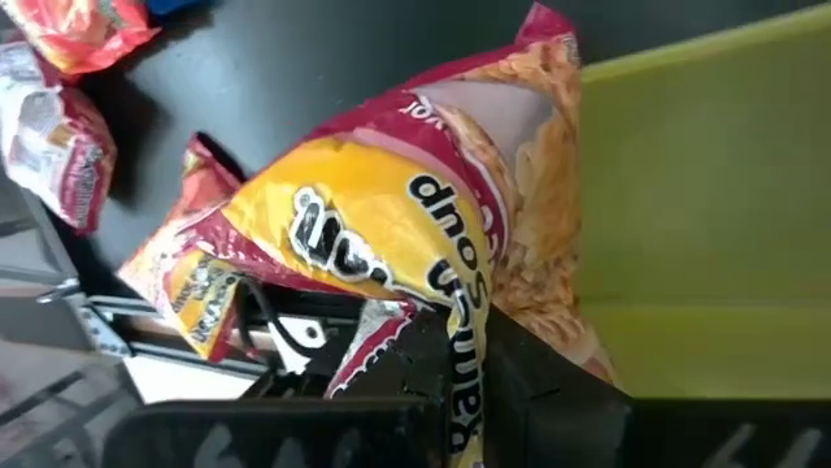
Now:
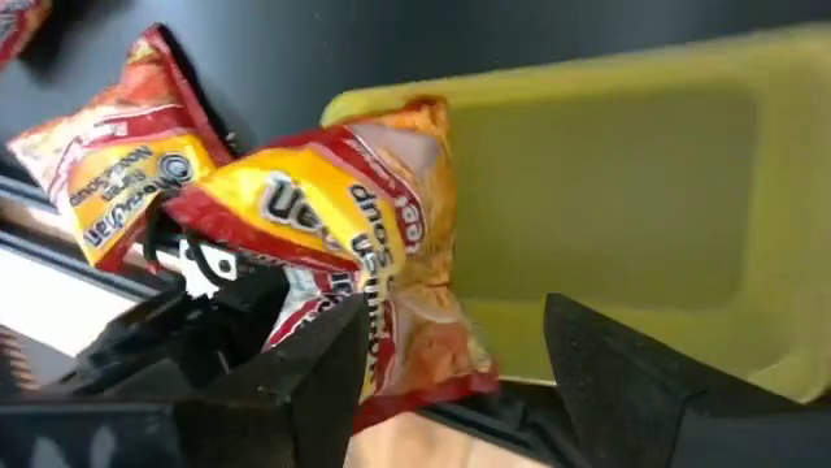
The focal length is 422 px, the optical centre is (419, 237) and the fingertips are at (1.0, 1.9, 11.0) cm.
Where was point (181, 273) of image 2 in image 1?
[276, 350]
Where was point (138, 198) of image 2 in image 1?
[223, 291]
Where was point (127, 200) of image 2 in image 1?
[216, 296]
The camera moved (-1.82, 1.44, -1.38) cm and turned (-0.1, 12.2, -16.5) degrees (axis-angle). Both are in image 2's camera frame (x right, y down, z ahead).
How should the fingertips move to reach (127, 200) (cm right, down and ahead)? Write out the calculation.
Same point in image 1: (216, 296)
Lens distortion: small
Corrected for the turn = (216, 296) rotated by (0.1, -12.2, 16.5) degrees = (82, 221)
Shift in x = 82 - 127 = -45 px
Pixels from centre = 82 - 419 = -337 px
Depth = (focal length · move right - pixels from centre · move ahead) / shift = (422 · (-1.82) - (-337) · (-1.38)) / (-45) = (-768.04 - 465.06) / (-45) = -1233.1 / (-45) = 27.4 cm
Right of the camera ≈ -19.2 cm
Down from the camera ≈ -2.4 cm
Offset = (right, down, depth) - fingertips = (-19.2, -2.4, 27.4) - (1.0, 1.9, 11.0) = (-20.2, -4.3, 16.4) cm
Between the fingers? no
